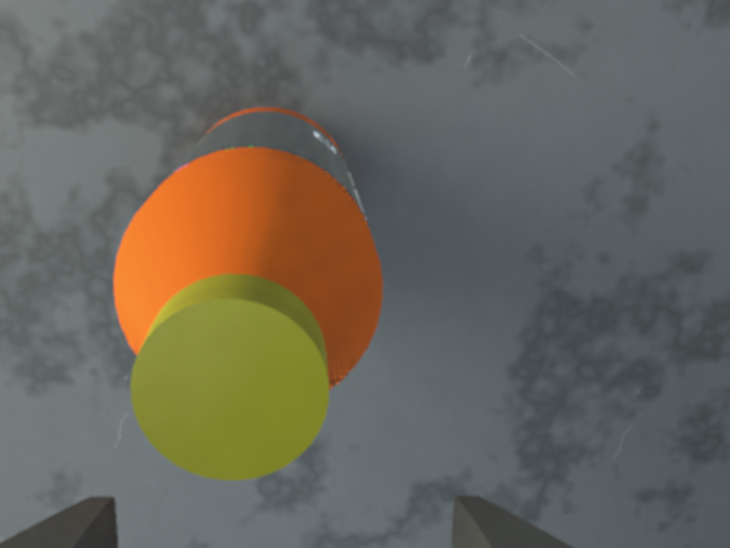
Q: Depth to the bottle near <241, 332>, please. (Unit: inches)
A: Looks like 4.7in.
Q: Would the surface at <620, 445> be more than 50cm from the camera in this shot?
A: nope
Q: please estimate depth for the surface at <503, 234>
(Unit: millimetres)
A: Its depth is about 289mm.
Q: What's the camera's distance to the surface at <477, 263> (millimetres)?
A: The camera is 291mm from the surface at <477, 263>.
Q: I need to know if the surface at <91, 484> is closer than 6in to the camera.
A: nope
